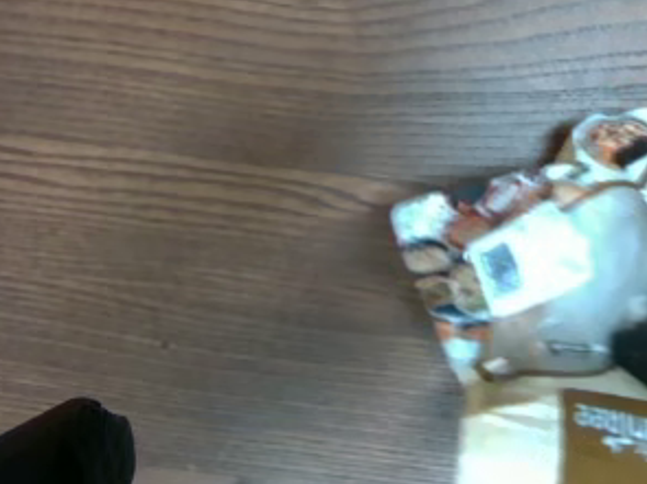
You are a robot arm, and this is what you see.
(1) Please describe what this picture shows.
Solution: A blurry close view of a dark brown wood-grain surface with a cluster of printed paper or packaging and a pale, cloudy-looking item on the right, and dark gripper tips at the edges.
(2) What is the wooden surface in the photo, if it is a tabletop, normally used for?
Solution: A tabletop is normally used for putting things on, such as meals or work.
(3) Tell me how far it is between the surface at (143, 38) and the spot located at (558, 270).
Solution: Approx. 23.4cm.
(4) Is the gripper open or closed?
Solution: It looks open.
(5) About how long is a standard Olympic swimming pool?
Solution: An Olympic swimming pool is 50 metres long.
